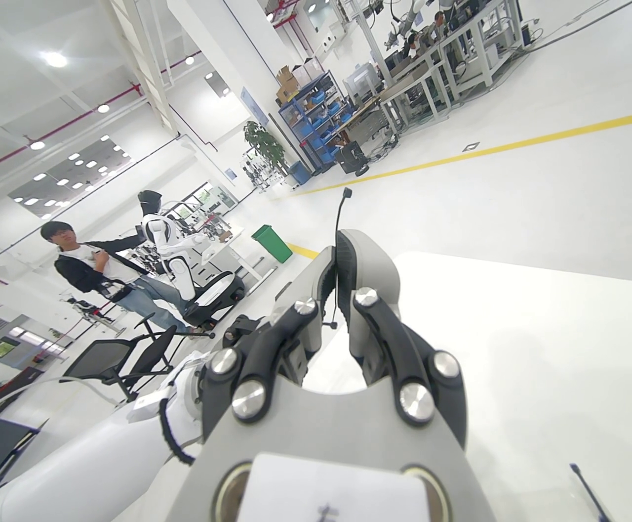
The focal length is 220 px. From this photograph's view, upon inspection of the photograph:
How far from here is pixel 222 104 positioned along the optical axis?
6229mm

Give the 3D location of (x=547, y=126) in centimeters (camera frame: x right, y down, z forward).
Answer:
(162.0, -89.5, 167.9)

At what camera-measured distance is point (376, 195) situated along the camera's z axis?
8.534 ft

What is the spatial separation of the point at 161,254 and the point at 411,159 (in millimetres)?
3019

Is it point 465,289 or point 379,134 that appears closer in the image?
point 465,289

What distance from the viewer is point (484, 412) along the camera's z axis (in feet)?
0.858

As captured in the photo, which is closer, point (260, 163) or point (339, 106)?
point (339, 106)

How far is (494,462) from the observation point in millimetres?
229

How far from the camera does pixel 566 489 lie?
19.1cm

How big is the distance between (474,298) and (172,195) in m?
7.561

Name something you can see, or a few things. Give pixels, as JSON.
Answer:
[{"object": "zip tie", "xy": [338, 217]}]

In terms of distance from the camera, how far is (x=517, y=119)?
200.1cm

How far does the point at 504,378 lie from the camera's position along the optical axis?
27.2 centimetres

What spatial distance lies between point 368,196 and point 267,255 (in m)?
1.669

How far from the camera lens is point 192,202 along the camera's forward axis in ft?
19.645

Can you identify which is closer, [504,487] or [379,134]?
[504,487]

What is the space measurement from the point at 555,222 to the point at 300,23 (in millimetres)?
7656

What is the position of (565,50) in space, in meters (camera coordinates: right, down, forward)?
(2.522, -2.120, 2.388)
